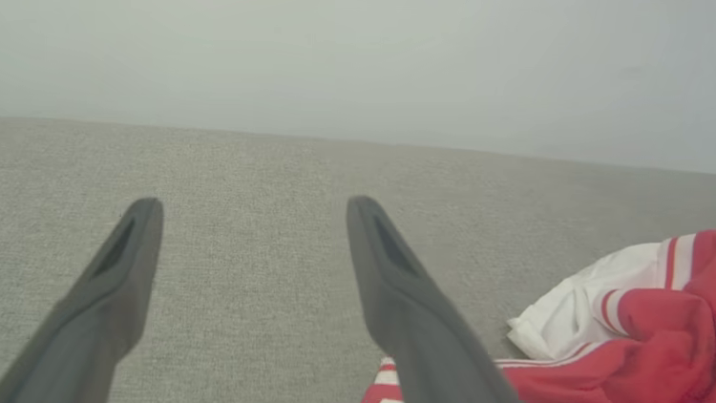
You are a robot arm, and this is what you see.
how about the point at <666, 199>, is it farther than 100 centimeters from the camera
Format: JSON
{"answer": false}

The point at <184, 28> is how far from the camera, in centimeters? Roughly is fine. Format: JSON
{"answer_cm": 53}

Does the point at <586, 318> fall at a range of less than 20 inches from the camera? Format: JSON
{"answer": true}

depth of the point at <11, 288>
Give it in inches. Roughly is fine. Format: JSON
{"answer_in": 9}

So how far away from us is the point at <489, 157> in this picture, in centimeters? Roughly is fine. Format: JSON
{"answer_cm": 50}

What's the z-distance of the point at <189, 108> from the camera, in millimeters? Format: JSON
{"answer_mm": 584}

